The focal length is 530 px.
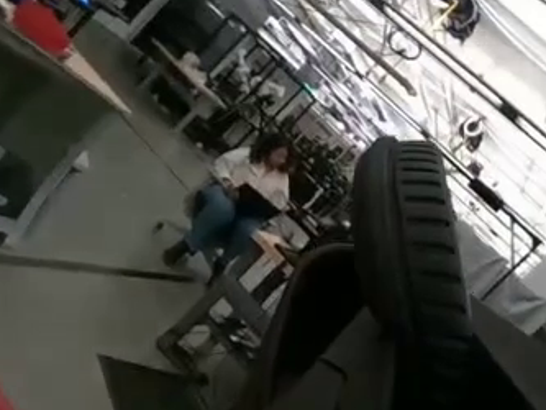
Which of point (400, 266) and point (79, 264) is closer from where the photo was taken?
point (400, 266)

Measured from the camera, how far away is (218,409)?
255.6cm

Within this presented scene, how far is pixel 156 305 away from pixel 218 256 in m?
0.745

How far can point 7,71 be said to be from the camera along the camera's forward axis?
1931 mm

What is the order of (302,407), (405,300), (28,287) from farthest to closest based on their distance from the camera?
(28,287) → (405,300) → (302,407)

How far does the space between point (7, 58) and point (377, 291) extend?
2.082 meters

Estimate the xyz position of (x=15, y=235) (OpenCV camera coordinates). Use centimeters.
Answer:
(-91.6, 11.3, 210.1)

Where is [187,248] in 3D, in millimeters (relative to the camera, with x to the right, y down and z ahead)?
(-566, 302, 3792)

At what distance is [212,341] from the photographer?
2869mm

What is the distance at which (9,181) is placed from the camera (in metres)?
2.042

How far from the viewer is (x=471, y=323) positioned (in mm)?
82

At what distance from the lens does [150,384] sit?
8.340 feet

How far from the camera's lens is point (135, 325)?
2.894m

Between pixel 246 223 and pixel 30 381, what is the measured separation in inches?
70.74

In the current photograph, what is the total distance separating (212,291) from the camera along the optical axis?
2.863m

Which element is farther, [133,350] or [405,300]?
[133,350]

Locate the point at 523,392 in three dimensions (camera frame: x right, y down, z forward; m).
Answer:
(0.031, 0.023, 0.060)

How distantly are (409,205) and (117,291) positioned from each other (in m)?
3.126

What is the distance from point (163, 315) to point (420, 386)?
3.196m

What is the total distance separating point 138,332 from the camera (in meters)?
2.859

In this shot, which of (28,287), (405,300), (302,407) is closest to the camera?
(302,407)

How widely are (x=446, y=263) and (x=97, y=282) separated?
3082mm
